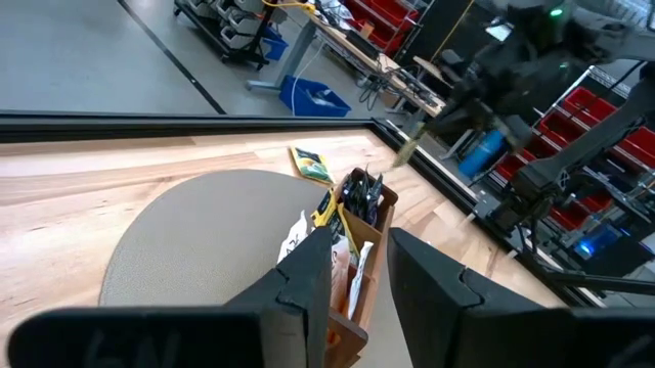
Prompt: Does the spot at pixel (x=153, y=62) or the spot at pixel (x=315, y=253) sit farther from the camera?
Response: The spot at pixel (x=153, y=62) is further away.

Prompt: Along the viewing direction, how far away is the spot at pixel (x=419, y=165)? Give it in centimetres.
Response: The camera is 76.5 cm from the spot at pixel (x=419, y=165).

Prompt: Which is nearer to the camera, would you say: the spot at pixel (x=72, y=183) or the spot at pixel (x=66, y=331)?
Response: I'd say the spot at pixel (x=66, y=331).

Prompt: Kindly provide the distance between the spot at pixel (x=72, y=183) and the spot at pixel (x=315, y=253). Give it in centimetres.
Response: It's about 28.4 cm.

Prompt: Could you estimate how far the spot at pixel (x=344, y=190) is from the camera? Give it in centimetres.
Response: 38.0 cm.

Prompt: The spot at pixel (x=356, y=182) — depth? Give it in centimetres.
Response: 41.1 cm or so.

